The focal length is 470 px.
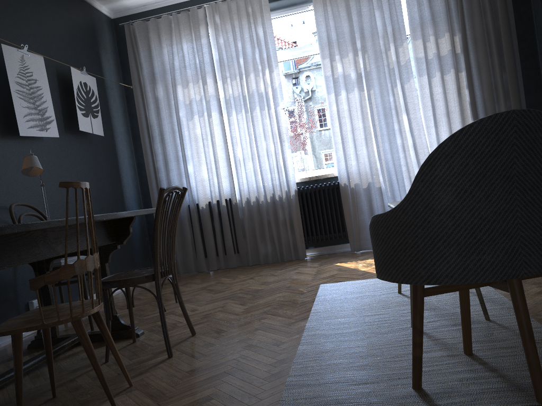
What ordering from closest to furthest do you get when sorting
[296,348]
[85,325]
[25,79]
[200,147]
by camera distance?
1. [296,348]
2. [85,325]
3. [25,79]
4. [200,147]

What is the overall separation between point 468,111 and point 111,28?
389 cm

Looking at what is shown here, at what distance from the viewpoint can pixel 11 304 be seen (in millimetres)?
3187

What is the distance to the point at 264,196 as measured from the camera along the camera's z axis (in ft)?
16.0

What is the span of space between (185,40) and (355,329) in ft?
12.7

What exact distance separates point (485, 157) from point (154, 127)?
4348 mm

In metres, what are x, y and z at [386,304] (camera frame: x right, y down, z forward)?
(0.63, 0.52, 2.56)

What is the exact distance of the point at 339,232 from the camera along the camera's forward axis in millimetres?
4862

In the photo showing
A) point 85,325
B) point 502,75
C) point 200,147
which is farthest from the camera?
point 200,147

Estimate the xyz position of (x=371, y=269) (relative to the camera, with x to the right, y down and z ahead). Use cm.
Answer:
(79, 47, 368)

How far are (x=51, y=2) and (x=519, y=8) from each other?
437 centimetres

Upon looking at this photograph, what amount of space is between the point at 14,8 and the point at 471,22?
4.00 meters

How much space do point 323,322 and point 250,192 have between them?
2.63 metres

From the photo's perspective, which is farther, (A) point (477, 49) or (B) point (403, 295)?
(A) point (477, 49)

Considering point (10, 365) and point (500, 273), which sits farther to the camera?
point (10, 365)

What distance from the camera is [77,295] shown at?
154 inches

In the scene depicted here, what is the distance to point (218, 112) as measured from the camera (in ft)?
16.3

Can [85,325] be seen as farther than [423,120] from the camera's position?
No

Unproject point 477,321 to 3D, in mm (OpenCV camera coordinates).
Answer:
(906, 488, 2056)

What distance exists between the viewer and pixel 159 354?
90.7 inches

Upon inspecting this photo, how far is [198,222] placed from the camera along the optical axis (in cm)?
508

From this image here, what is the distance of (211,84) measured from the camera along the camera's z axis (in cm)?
498

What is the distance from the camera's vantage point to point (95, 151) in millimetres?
4527
